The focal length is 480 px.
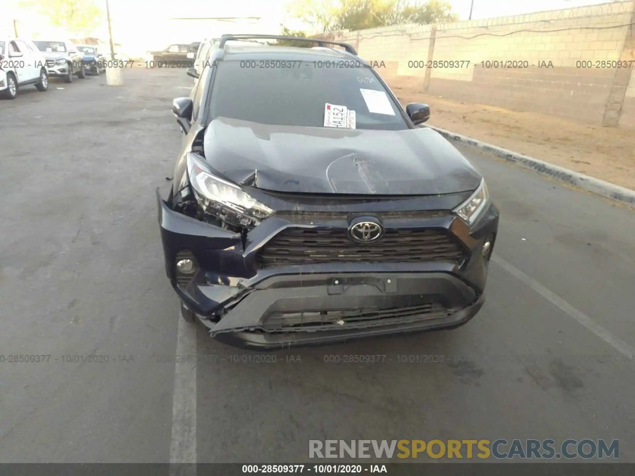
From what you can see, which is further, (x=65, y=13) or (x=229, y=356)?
(x=65, y=13)

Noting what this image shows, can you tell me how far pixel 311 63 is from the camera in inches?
167

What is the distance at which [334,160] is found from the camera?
8.91 ft

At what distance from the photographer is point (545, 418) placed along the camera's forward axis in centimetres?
260

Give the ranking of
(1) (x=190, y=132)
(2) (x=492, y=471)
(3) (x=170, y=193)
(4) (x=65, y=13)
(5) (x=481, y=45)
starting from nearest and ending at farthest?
(2) (x=492, y=471)
(3) (x=170, y=193)
(1) (x=190, y=132)
(5) (x=481, y=45)
(4) (x=65, y=13)

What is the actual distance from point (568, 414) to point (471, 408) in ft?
1.75

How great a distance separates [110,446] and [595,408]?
8.48ft

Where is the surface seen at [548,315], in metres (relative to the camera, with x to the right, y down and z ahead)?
(1.73, 0.58, 3.58)

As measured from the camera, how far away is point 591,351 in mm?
3193

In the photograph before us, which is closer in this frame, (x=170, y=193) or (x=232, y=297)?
(x=232, y=297)

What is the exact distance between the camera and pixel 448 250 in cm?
261

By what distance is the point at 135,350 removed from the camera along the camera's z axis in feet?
9.68

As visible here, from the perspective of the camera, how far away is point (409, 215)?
8.18ft

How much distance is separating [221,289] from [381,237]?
86cm

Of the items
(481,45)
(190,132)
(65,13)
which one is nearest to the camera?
(190,132)

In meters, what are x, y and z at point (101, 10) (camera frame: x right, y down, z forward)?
(-28.85, -30.30, 63.62)

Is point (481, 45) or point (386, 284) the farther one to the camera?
point (481, 45)

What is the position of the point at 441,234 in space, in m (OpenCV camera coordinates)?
(0.66, -0.02, 2.54)

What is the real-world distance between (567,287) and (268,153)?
286cm

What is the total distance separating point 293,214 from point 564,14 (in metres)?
13.1

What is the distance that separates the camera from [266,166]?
8.41 ft

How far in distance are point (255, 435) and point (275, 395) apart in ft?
0.96

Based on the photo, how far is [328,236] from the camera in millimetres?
2410
